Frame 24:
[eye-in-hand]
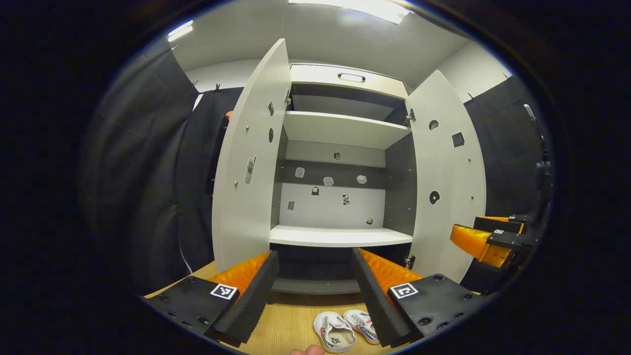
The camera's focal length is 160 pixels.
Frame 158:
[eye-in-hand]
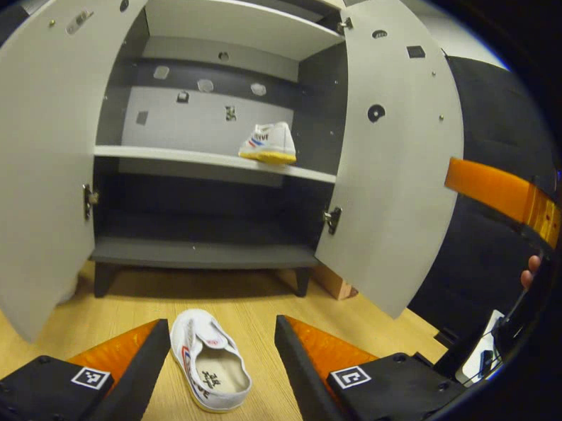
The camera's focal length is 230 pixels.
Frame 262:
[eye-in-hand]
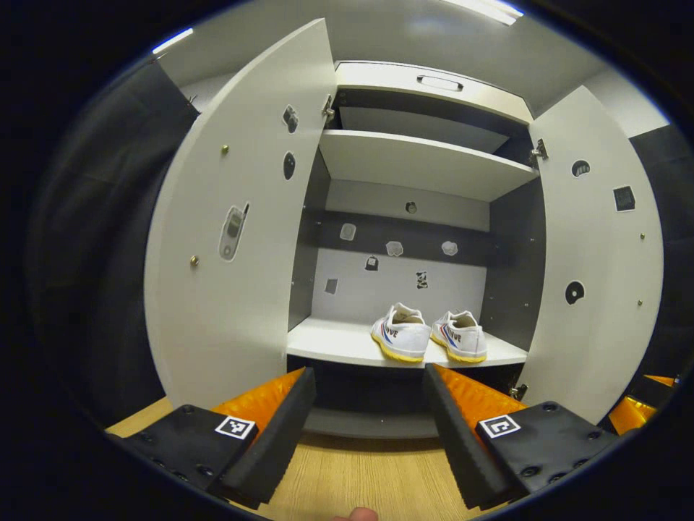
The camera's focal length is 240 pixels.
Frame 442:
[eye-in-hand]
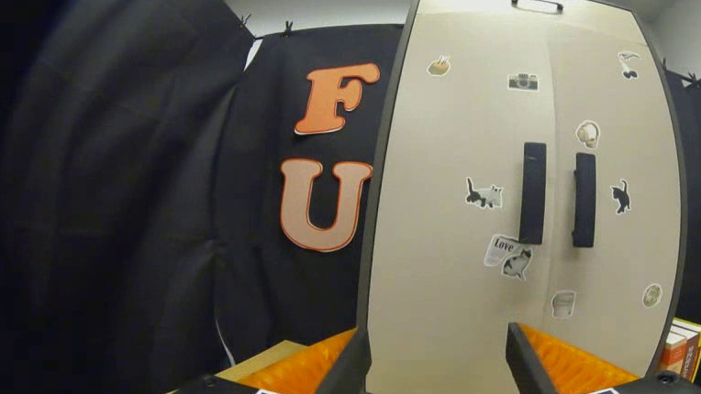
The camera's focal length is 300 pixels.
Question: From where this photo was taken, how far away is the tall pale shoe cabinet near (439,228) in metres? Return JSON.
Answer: {"answer_m": 0.389}

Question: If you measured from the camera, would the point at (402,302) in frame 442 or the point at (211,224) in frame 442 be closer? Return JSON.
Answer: {"answer": "point at (402,302) in frame 442"}

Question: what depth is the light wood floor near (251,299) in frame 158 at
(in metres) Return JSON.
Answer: {"answer_m": 0.476}

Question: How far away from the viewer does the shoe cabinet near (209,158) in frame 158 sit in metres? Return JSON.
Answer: {"answer_m": 0.354}

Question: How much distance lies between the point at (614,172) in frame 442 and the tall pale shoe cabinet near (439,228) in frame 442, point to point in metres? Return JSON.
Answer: {"answer_m": 0.280}

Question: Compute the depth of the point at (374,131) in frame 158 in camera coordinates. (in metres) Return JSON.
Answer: {"answer_m": 0.379}

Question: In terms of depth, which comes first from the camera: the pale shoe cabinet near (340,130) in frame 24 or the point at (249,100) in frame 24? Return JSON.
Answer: {"answer": "point at (249,100) in frame 24"}

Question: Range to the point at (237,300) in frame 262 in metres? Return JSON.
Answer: {"answer_m": 0.214}

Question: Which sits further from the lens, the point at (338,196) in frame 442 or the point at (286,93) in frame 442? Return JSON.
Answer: {"answer": "point at (286,93) in frame 442"}

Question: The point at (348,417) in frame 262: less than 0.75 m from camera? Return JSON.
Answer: {"answer": true}

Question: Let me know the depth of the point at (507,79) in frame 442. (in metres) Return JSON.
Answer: {"answer_m": 0.379}

